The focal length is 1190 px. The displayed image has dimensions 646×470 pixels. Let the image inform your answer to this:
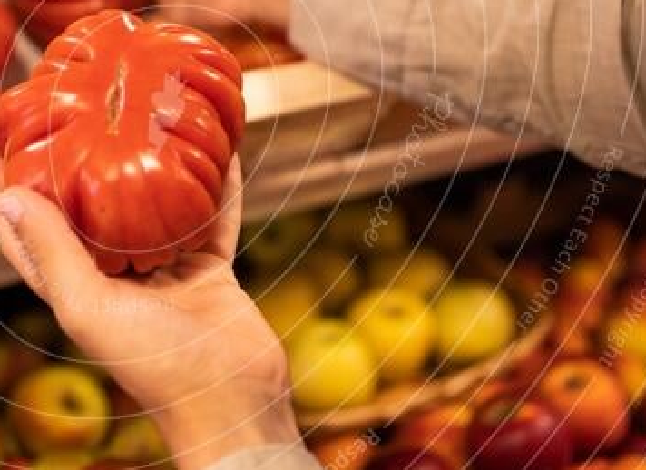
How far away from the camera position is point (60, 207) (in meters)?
0.63

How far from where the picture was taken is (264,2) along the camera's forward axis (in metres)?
0.94

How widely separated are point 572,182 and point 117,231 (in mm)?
736

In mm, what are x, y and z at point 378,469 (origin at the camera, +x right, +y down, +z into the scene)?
(45, 196, 1031)

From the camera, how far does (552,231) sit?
4.14 ft

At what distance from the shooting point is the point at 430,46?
0.89 m

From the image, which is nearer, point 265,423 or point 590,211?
point 265,423

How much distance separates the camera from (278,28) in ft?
3.09

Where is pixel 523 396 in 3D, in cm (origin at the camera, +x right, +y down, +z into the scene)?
(17, 14, 107)

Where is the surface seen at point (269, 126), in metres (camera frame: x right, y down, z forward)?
(-0.04, -0.08, 0.87)

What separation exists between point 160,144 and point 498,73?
1.14 feet

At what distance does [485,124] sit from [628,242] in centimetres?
35

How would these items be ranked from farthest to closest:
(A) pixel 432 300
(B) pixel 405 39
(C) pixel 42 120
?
(A) pixel 432 300
(B) pixel 405 39
(C) pixel 42 120

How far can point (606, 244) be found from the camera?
1206 millimetres

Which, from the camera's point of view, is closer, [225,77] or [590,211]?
[225,77]

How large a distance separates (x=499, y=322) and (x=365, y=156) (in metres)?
0.21

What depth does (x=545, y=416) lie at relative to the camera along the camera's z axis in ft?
3.45

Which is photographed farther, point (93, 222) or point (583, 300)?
point (583, 300)

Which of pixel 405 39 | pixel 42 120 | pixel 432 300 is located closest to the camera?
pixel 42 120

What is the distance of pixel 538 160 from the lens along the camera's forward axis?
1.25 meters

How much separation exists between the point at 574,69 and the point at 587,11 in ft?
0.13

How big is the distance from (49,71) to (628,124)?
421mm

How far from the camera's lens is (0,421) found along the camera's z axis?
950 mm
